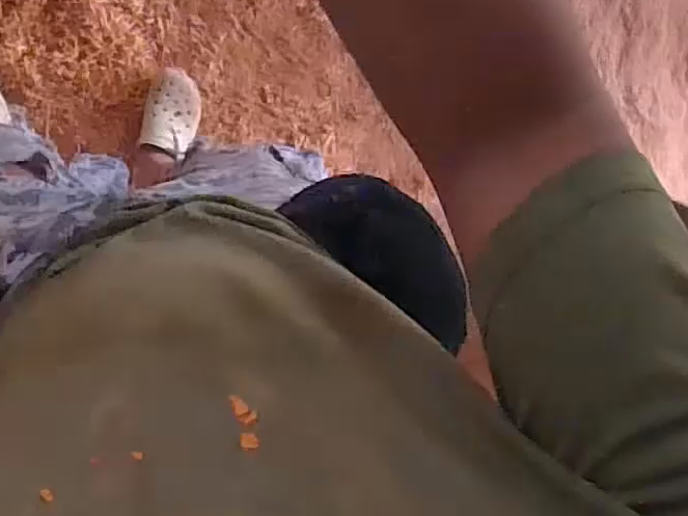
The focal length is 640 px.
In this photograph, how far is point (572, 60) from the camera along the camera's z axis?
22.6cm

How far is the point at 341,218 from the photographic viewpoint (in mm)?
524

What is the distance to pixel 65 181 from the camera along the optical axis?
2.051 ft

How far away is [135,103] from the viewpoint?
1.20m

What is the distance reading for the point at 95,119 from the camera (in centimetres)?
118.1
